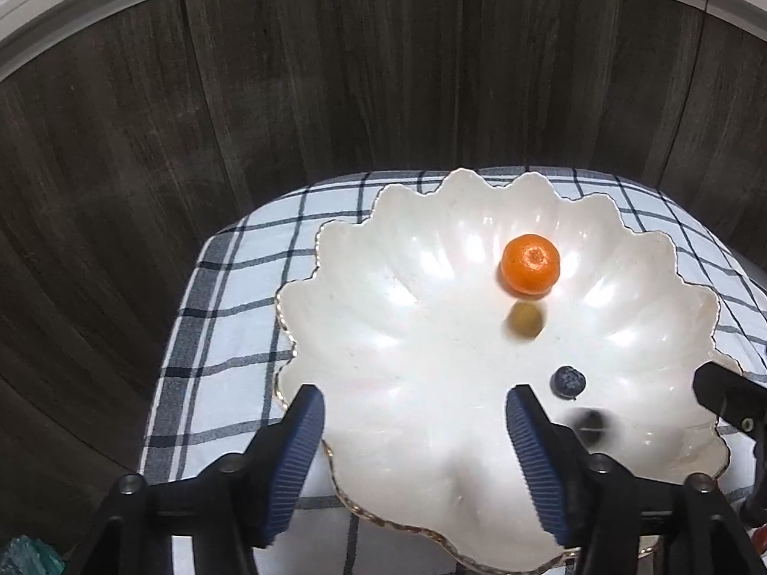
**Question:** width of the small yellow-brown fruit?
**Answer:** 29 millimetres

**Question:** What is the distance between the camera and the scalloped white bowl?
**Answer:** 264 millimetres

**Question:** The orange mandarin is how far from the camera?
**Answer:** 262 millimetres

